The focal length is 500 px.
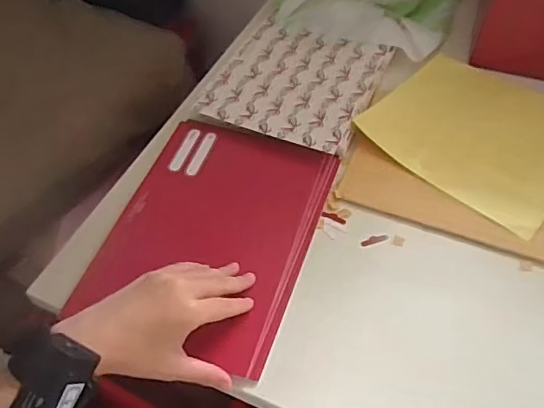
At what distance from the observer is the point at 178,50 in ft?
3.018

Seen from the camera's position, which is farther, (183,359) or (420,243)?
(420,243)

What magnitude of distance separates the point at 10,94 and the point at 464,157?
68.9 cm

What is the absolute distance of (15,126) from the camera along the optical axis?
2.551 feet

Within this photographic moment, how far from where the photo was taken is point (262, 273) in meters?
0.457

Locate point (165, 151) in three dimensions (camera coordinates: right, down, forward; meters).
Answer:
(-0.118, -0.058, 0.559)

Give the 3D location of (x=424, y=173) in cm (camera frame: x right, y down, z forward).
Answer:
(16.6, -3.3, 54.5)

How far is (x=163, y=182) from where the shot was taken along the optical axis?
53.1 cm

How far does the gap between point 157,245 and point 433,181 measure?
0.296m

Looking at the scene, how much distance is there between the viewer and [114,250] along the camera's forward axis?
18.88 inches

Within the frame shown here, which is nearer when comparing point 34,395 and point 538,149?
point 34,395

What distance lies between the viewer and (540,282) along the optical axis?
1.569 feet

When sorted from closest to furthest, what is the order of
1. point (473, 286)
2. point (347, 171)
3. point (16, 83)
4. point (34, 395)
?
point (34, 395), point (473, 286), point (347, 171), point (16, 83)

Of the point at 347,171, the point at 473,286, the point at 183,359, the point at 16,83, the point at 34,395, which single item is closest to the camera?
the point at 34,395

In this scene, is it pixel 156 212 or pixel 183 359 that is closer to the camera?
pixel 183 359

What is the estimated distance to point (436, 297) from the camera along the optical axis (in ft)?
1.602

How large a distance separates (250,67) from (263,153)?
13.8 centimetres

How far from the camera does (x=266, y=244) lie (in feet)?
1.568

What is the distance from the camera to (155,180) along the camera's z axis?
1.750 feet

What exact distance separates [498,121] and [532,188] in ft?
0.336

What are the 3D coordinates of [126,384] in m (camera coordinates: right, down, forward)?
(-0.193, 0.241, 0.670)

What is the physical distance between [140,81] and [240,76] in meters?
0.312

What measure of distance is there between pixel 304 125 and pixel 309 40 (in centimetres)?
16.3
